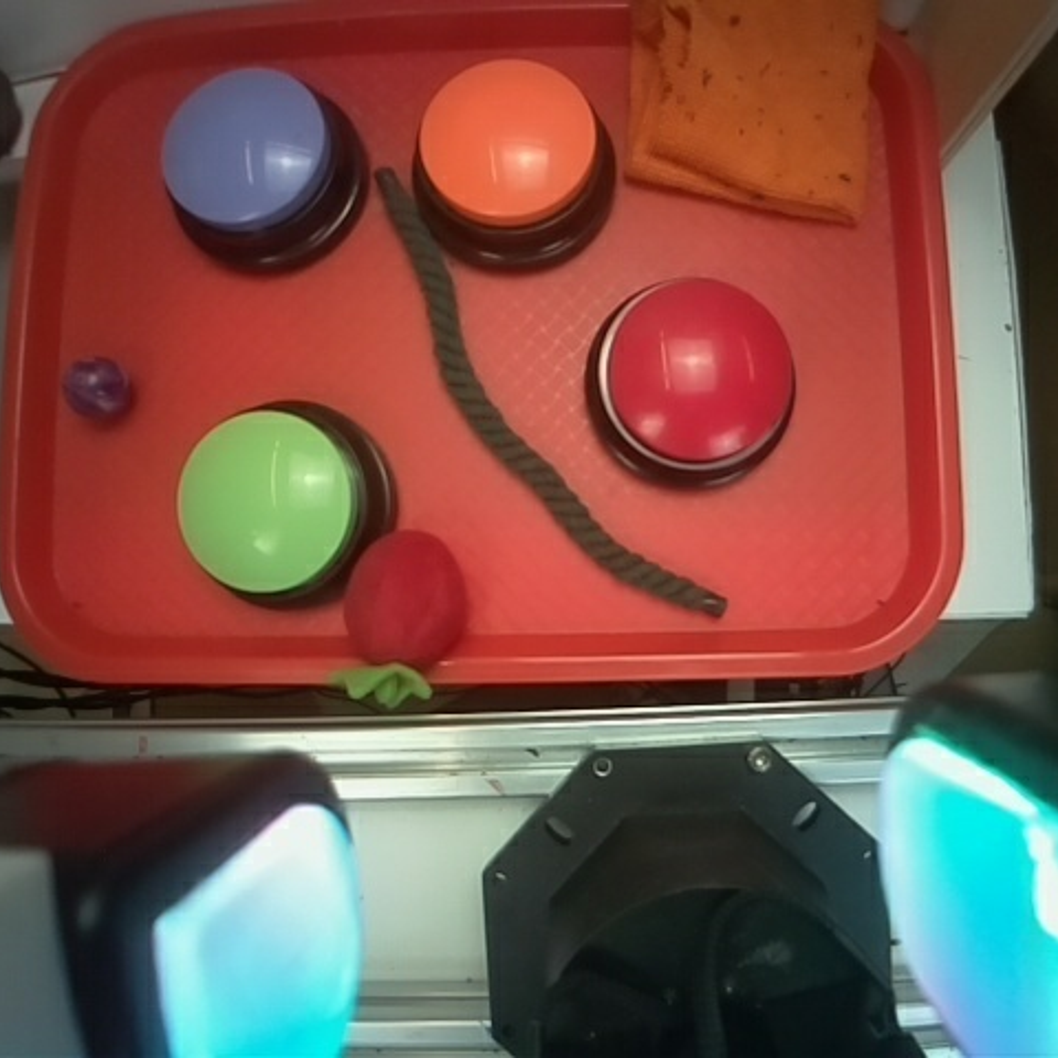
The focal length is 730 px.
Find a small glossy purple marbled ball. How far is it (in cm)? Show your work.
Location: (98, 391)
Endpoints: (62, 390), (131, 390)
Apparent size = 131 − 62 = 69 px
True size ≈ 2.6 cm
Depth = focal length × true size / apparent size = 730 × 2.6 / 69 = 27.5 cm
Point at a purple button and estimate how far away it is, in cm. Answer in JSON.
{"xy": [261, 155], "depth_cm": 27.6}
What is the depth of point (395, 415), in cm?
30.2
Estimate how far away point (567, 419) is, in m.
0.30
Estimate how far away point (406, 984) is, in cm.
28.1
